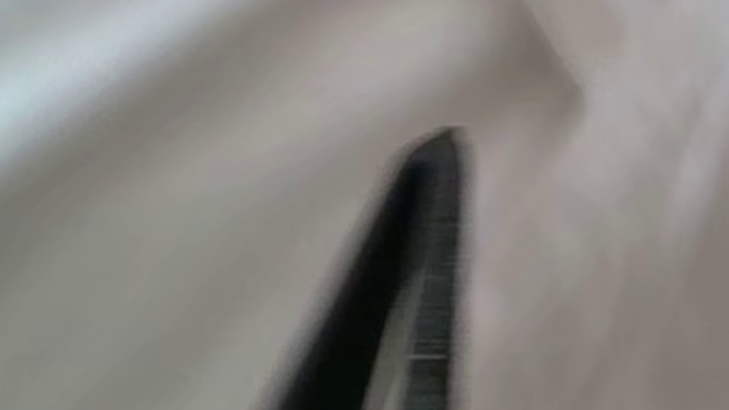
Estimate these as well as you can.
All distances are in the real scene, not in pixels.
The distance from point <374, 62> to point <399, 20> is one centimetre.
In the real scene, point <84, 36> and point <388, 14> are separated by five centimetres, point to point.
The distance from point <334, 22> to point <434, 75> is two centimetres.
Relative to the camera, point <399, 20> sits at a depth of seventeen centimetres.
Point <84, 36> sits sixteen centimetres from the camera.
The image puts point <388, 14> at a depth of seventeen centimetres.
